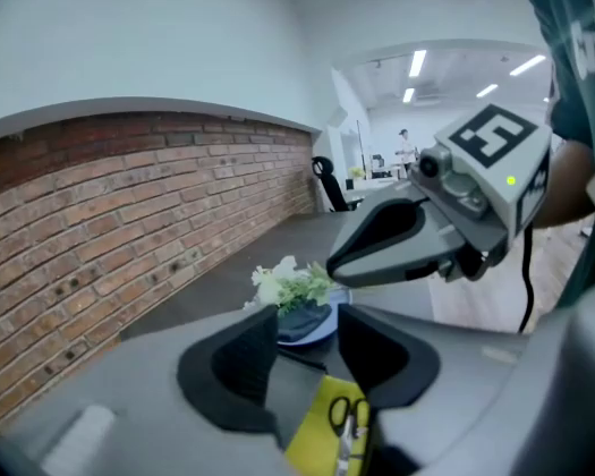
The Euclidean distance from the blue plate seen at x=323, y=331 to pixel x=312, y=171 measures 1.521 m.
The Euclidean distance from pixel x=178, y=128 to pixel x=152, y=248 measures 0.493 m.
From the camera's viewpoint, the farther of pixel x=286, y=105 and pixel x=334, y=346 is pixel x=286, y=105.
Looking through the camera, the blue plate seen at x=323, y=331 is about 0.341 m away.
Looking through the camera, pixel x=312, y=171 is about 1.597 m away.
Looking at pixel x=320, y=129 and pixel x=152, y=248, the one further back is pixel x=320, y=129.
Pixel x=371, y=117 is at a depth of 4.370 m.
